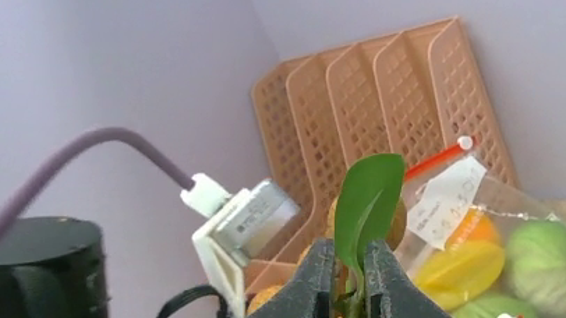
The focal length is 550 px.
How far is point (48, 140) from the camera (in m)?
0.621
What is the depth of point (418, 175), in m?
0.606
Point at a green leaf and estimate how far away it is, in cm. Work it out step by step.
Location: (371, 186)
Edges: (338, 203), (391, 220)
Span in pixels = √((391 - 338)² + (220 - 203)²) = 56 px
Real span ≈ 1.6 cm
Distance from the camera = focal length · real span / span in pixels = 550 · 1.6 / 56 = 15.7 cm
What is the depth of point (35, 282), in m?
0.206
